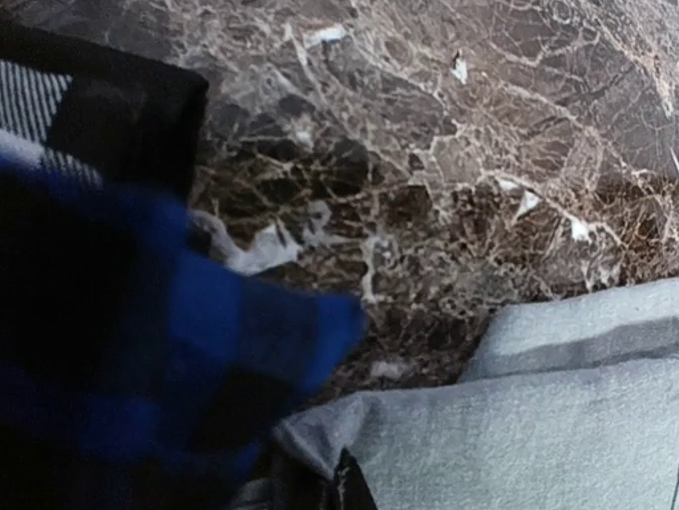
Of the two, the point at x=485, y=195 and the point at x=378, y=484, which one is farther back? The point at x=485, y=195.
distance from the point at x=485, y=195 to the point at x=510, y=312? I'd say 3 cm.
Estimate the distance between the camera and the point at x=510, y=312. I'd say 12 cm.
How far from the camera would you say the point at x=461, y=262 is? I'd estimate 11 cm.
